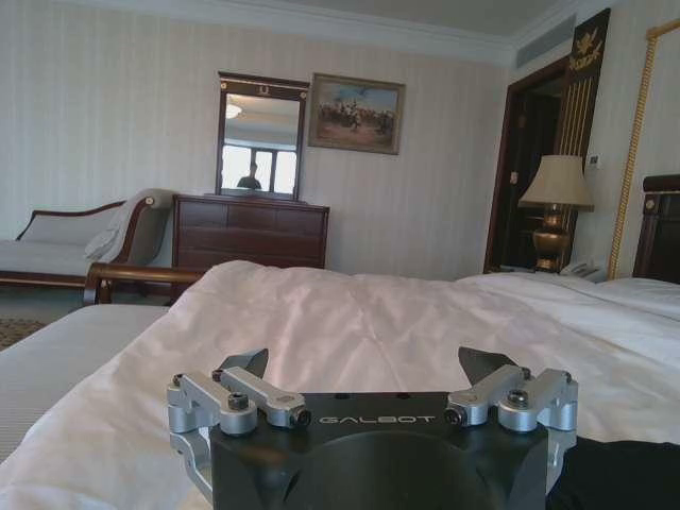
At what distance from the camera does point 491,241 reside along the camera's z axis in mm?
3869

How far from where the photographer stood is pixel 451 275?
13.109 feet

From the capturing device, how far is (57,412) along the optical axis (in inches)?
18.09

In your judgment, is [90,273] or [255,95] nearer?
[90,273]

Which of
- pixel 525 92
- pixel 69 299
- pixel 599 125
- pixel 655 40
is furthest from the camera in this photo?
pixel 525 92

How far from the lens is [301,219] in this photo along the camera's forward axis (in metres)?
3.236

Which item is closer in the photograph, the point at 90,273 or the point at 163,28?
the point at 90,273

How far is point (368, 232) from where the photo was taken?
12.586 feet

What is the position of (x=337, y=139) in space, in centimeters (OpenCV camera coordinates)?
(-4.2, -105.8, 367.3)

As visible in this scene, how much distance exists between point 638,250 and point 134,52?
12.511 ft

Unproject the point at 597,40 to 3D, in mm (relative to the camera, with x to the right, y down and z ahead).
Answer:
(1645, -1415, 2680)

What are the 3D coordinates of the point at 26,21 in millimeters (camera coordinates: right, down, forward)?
(-2444, -1847, 3226)

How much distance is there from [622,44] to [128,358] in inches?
122.13

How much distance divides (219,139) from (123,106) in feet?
2.658

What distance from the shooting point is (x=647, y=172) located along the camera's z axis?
2.255 m

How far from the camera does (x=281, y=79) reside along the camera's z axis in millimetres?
3485

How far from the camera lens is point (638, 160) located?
2315 mm

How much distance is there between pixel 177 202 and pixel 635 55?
10.096ft

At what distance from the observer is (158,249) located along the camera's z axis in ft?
11.105

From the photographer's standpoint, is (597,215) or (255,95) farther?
(255,95)

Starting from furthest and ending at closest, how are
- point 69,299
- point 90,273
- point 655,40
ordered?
point 69,299 > point 655,40 > point 90,273

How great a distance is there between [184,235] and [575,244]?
9.054 feet

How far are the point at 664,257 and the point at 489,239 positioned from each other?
6.114ft
